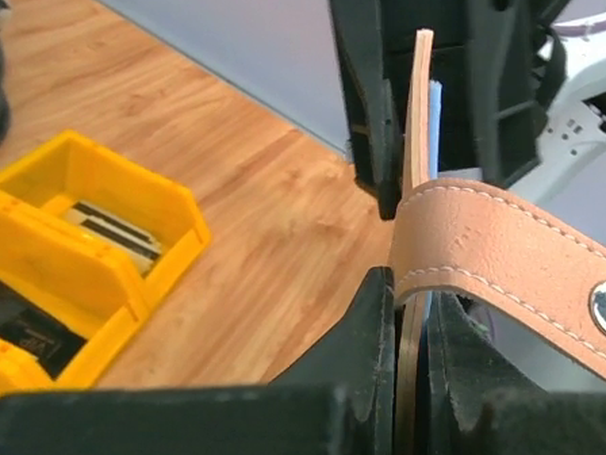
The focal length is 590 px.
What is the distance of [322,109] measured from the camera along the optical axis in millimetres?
987

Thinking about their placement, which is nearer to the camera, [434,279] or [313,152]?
[434,279]

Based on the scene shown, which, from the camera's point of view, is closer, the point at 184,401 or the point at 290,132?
the point at 184,401

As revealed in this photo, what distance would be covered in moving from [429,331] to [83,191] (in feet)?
2.103

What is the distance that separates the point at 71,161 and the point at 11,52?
26.5 cm

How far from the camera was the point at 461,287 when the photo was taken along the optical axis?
87mm

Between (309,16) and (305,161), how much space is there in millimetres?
232

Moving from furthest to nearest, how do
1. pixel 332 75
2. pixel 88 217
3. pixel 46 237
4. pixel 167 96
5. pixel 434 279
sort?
pixel 332 75, pixel 167 96, pixel 88 217, pixel 46 237, pixel 434 279

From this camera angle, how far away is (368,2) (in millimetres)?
206

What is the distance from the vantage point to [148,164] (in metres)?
0.770

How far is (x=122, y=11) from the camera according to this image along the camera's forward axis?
1042 mm

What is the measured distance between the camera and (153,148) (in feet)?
2.607

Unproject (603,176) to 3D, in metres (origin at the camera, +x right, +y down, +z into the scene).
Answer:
(0.454, -0.076, 0.818)

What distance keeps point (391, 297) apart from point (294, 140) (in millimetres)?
807

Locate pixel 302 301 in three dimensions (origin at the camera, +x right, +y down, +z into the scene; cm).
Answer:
(0.2, 8.6, 69.7)

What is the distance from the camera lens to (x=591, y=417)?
1.22 inches

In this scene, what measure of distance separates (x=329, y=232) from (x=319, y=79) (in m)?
0.301

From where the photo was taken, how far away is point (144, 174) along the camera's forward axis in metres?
0.650

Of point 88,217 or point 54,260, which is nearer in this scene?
point 54,260

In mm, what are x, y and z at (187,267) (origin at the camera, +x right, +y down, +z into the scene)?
(-116, 41, 646)

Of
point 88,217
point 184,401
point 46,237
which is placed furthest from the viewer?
point 88,217

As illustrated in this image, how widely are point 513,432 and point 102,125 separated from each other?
0.817 m

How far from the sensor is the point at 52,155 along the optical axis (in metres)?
0.642
